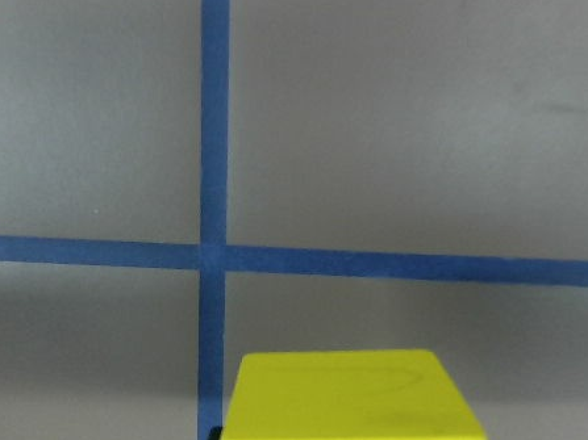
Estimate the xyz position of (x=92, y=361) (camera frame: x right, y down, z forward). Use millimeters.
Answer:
(-81, 57, 242)

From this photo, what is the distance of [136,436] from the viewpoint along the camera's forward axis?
24.6cm

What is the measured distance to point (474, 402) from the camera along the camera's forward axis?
0.239 metres

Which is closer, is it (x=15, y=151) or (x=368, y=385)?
(x=368, y=385)

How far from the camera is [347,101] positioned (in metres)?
0.224

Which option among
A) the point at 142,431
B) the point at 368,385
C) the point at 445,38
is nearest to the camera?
the point at 368,385

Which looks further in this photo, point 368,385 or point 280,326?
point 280,326

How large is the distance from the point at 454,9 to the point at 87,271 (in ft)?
0.549

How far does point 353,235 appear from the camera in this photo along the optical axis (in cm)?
23.1

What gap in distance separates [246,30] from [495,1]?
3.47 inches

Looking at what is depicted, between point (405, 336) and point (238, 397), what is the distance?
0.375ft

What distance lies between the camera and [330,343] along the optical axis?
23.7cm

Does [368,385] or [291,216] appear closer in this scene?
[368,385]

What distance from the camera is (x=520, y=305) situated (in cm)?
23.3

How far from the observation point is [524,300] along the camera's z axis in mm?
232

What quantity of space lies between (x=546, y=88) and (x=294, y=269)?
0.371ft

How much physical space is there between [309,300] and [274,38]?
9.8cm

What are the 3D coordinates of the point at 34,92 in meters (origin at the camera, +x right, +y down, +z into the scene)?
(-0.096, -0.047, 0.228)

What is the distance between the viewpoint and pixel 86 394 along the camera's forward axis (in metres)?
0.245

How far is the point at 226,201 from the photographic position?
0.757 ft

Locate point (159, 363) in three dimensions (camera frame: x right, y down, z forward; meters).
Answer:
(-0.053, 0.057, 0.242)

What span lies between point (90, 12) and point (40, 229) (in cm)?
8.3

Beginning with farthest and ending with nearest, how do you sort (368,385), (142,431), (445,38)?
(142,431)
(445,38)
(368,385)
